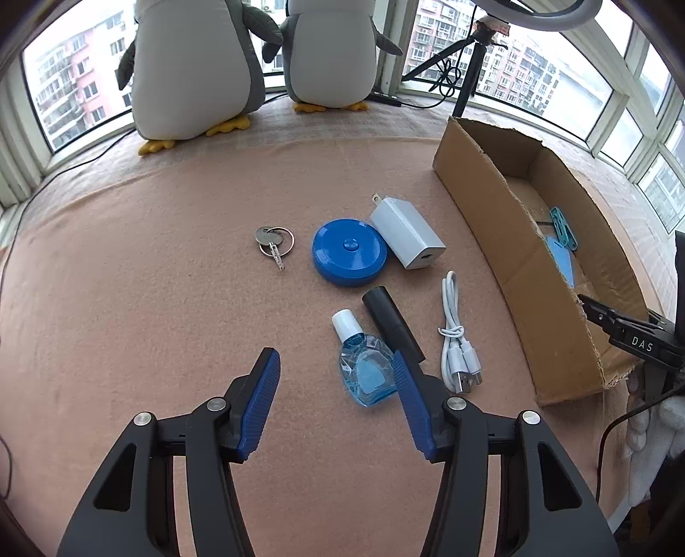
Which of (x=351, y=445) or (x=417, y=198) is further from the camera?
(x=417, y=198)

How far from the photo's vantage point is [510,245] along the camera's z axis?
156 millimetres

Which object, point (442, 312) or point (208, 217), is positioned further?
point (208, 217)

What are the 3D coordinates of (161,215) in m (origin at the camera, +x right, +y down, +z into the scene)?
(-0.152, -0.060, 0.186)

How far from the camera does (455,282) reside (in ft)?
0.524

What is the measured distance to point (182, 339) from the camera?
0.140 meters

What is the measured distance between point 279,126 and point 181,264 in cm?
20.5

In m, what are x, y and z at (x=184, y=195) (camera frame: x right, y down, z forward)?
(-0.137, -0.080, 0.198)

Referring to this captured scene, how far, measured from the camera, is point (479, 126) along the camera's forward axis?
201 millimetres

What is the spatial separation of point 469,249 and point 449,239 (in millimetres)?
19

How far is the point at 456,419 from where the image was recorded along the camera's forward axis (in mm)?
68

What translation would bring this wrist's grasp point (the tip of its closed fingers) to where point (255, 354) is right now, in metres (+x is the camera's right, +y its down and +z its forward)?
(-0.046, 0.005, 0.011)

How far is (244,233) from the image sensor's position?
0.181 metres

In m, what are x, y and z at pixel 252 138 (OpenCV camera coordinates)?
(-0.095, -0.163, 0.250)

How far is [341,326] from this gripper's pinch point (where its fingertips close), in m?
0.018

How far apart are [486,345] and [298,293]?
0.429 feet

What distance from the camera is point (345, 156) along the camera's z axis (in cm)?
23.8

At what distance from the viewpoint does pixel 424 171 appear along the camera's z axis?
239 mm

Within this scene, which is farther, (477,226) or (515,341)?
(477,226)

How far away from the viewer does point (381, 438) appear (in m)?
0.124

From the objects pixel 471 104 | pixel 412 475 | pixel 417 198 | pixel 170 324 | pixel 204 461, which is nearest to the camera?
pixel 204 461

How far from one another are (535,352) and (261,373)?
0.565ft

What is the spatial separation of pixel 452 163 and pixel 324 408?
0.221 metres

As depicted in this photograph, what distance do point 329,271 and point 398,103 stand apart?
1.093 ft

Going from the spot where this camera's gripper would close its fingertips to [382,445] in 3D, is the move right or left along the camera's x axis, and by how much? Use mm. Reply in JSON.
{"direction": "right", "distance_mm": 25}

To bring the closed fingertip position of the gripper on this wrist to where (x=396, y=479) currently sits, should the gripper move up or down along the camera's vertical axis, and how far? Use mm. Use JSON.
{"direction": "down", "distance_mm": 71}

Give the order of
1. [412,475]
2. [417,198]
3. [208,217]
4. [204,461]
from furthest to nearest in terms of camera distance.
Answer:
1. [417,198]
2. [208,217]
3. [412,475]
4. [204,461]
